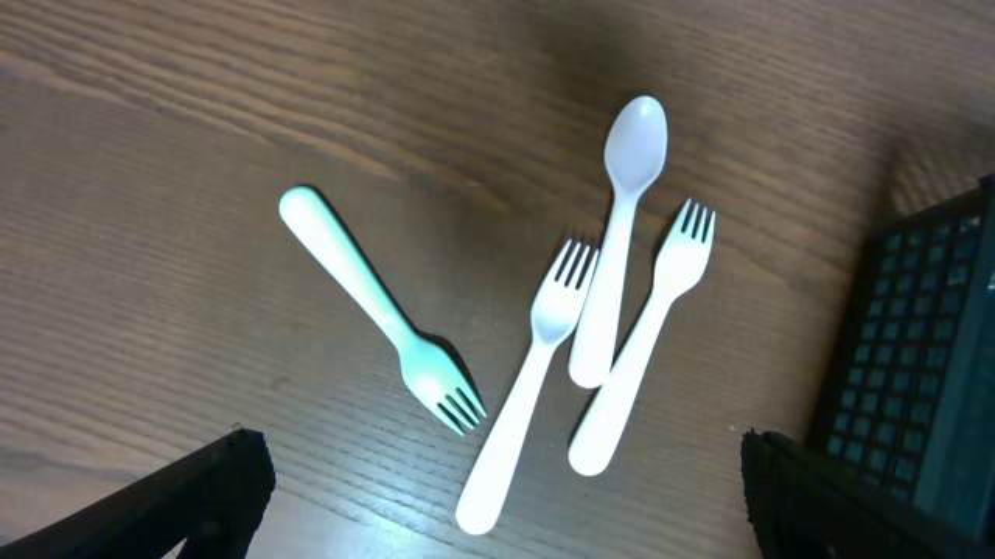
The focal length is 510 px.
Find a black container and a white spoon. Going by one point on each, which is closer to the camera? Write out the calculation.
Black container: at (904, 424), depth ≈ 21.2 cm
White spoon: at (638, 137), depth ≈ 27.1 cm
Comparison: 21.2 < 27.1
Closer: black container
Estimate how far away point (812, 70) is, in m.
0.29
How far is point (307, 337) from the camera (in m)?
0.27
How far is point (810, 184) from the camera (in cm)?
28.6
